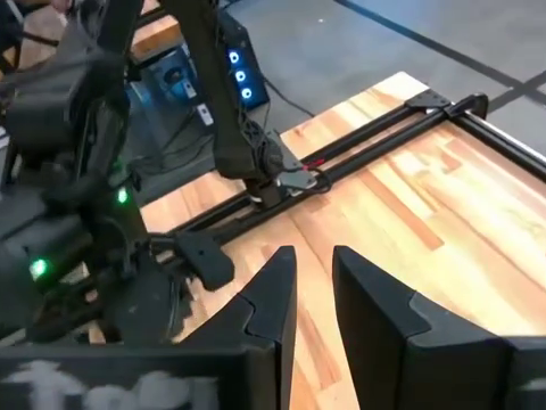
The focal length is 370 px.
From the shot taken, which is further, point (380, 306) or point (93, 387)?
point (380, 306)

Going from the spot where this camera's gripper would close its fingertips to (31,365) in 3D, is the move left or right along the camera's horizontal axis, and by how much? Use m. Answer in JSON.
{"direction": "left", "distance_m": 0.037}

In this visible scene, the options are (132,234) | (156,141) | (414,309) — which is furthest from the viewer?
(156,141)

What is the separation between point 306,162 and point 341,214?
12.8 centimetres

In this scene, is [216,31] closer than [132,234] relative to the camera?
No

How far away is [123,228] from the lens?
0.306 m

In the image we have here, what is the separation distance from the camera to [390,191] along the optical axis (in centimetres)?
60.6

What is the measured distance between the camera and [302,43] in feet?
9.051

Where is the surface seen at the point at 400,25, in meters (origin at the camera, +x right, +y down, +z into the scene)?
(0.903, -1.262, 2.553)

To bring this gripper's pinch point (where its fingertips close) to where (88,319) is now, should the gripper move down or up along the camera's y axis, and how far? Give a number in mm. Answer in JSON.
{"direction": "down", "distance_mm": 88}

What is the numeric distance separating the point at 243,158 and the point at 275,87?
2.068 m

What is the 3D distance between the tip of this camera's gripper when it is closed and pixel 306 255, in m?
0.472

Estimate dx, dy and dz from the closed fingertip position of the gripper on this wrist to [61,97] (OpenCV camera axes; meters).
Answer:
(-0.159, -0.092, 0.149)

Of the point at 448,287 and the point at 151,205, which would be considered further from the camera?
the point at 151,205

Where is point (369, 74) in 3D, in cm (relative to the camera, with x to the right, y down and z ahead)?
(60.0, -81.1, 227.6)

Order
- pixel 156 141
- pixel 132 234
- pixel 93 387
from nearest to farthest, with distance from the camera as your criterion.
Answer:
pixel 93 387 < pixel 132 234 < pixel 156 141

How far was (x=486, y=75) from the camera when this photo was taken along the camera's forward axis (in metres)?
1.978

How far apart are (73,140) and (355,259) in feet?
0.765

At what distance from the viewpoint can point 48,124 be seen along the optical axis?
25.6cm

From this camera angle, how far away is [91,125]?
10.54 inches

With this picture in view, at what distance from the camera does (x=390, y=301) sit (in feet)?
0.235

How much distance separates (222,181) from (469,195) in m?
0.439

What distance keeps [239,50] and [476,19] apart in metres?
1.590

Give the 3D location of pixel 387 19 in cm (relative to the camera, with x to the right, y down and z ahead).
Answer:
(83.5, -134.8, 264.7)

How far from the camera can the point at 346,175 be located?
65.5 centimetres

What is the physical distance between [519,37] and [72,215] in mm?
2645

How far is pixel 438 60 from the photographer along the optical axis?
2177 millimetres
